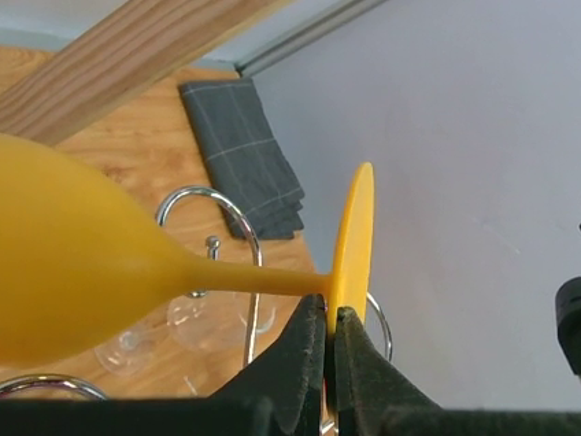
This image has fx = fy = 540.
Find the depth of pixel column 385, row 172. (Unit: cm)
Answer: 91.7 cm
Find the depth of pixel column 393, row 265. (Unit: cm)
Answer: 93.6 cm
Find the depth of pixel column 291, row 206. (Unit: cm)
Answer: 89.6 cm
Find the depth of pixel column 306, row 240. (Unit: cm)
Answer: 100.9 cm
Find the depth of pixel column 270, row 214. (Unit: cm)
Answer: 84.8 cm
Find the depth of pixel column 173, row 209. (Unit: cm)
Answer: 70.0 cm
